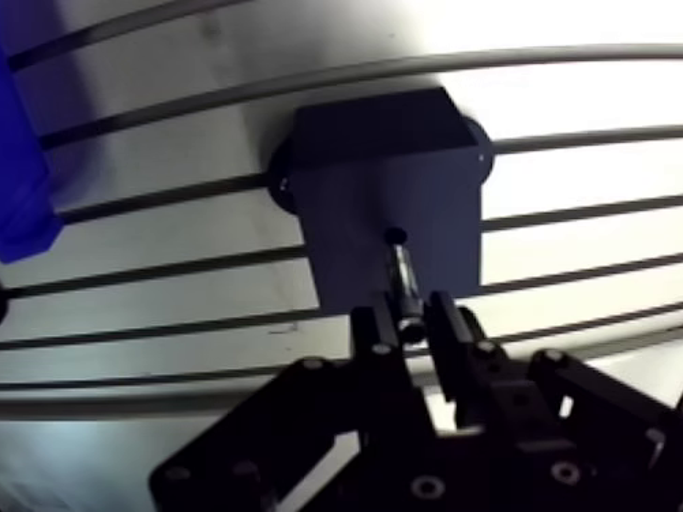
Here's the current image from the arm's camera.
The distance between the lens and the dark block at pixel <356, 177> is 0.20 m.
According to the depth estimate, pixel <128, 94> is 0.24 m from the camera.
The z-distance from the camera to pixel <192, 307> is 0.33 m.
